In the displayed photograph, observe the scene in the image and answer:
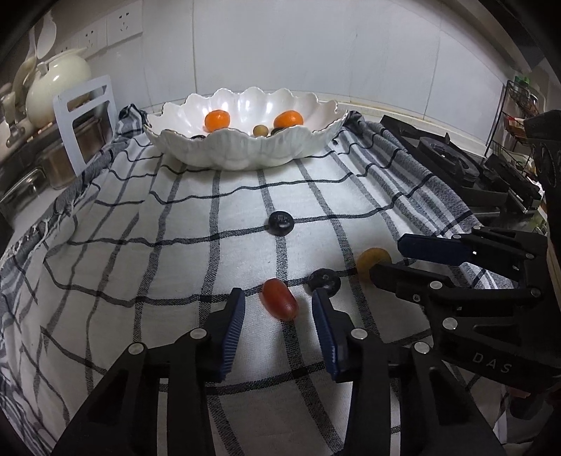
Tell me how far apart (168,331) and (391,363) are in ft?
0.418

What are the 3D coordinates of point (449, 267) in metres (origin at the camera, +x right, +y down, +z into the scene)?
(0.153, 0.026, 0.146)

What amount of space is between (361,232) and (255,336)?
12.8cm

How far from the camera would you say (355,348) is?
71 millimetres

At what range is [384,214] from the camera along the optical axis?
0.637 feet

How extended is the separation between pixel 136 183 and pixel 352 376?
0.992ft

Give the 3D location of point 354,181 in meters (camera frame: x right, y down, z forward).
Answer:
(0.088, -0.064, 0.231)

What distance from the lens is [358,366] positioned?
63mm

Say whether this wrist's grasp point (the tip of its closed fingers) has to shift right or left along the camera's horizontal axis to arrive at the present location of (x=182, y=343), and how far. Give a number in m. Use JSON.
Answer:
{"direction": "left", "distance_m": 0.036}

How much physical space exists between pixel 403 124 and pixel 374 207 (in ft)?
0.676

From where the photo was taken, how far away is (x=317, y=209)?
206mm

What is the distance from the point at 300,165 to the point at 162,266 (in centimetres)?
20.0

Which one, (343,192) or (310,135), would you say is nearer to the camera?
(310,135)

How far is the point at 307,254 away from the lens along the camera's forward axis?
16.8 centimetres

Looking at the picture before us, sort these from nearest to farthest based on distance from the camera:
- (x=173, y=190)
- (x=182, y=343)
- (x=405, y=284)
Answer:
(x=182, y=343), (x=405, y=284), (x=173, y=190)

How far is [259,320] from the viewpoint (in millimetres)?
130

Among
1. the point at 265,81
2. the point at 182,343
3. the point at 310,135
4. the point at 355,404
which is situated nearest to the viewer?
the point at 355,404

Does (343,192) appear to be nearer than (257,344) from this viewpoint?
No

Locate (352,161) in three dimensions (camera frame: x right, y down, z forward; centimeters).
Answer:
(10.7, -10.9, 28.2)

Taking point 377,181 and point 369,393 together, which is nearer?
point 369,393

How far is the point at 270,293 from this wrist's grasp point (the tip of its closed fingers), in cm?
0.5

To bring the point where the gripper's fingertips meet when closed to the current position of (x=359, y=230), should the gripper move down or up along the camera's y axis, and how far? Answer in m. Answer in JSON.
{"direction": "up", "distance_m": 0.042}

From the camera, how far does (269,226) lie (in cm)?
17.8

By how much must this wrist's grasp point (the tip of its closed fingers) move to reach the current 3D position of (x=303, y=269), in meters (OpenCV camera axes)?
(0.019, -0.012, 0.028)

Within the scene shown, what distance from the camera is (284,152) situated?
0.680 feet

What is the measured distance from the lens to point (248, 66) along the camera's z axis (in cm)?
33.0

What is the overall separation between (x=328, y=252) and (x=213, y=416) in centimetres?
14.4
